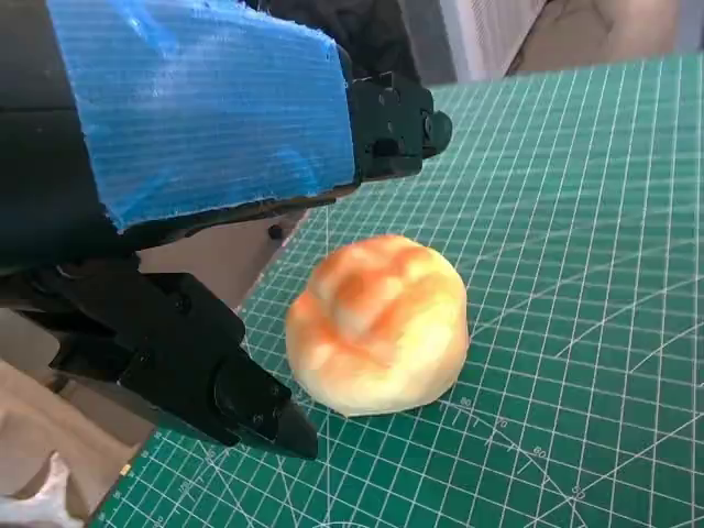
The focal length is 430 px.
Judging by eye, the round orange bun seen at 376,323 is 6.3 in from the camera.
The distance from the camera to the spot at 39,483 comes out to 20.5 in.
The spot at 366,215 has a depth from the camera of 10.9 in.
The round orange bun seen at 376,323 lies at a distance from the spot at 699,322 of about 4.7 in.
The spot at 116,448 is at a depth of 28.4 in.
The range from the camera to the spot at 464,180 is 10.4 in.
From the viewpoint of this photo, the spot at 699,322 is 6.2 in away.
